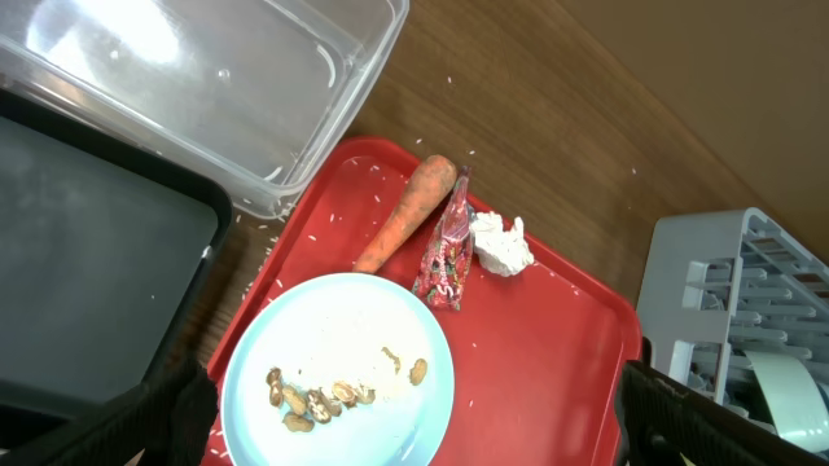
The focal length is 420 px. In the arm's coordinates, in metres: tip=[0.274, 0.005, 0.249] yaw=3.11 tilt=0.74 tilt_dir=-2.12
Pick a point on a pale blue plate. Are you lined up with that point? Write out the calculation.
Pale blue plate: at (386, 432)
Spot straight below the gripper: (277, 329)
Error right in the picture ≈ 0.094 m
Error up in the picture ≈ -0.086 m
Picture right, in the arm's axes = (cos(yaw), sin(yaw)) = (cos(3.11), sin(3.11)) = (-1.000, 0.032)
Picture up, in the arm's axes = (-sin(yaw), cos(yaw)) = (-0.032, -1.000)
Move = error right * picture right + error up * picture up = 0.094 * (-1.000, 0.032) + (-0.086) * (-0.032, -1.000) = (-0.091, 0.089) m
Goal = tip + move = (0.274, 0.005) + (-0.091, 0.089) = (0.183, 0.094) m
Distance to move = sqrt((-0.091)^2 + 0.089^2) = 0.127 m
Lined up (within 0.02 m)? 0.127 >= 0.02, so no
